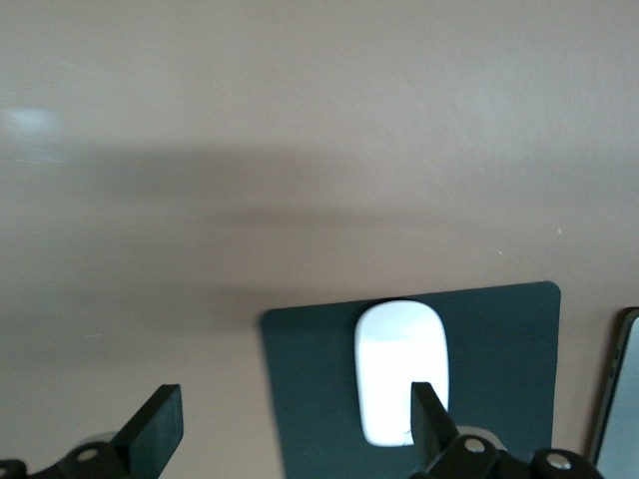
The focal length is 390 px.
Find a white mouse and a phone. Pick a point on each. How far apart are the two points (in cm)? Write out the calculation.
White mouse: pixel (400, 336), depth ≈ 25.3 cm
Phone: pixel (615, 439), depth ≈ 28.4 cm
Gap across the image ≈ 18.5 cm
Depth gap = 28.4 - 25.3 = 3.1 cm
Straight-line distance = √(gap across the image² + depth gap²) = √(18.5² + 3.1²) = 18.8 cm
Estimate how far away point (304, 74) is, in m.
0.22
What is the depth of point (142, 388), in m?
0.28
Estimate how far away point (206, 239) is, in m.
0.25
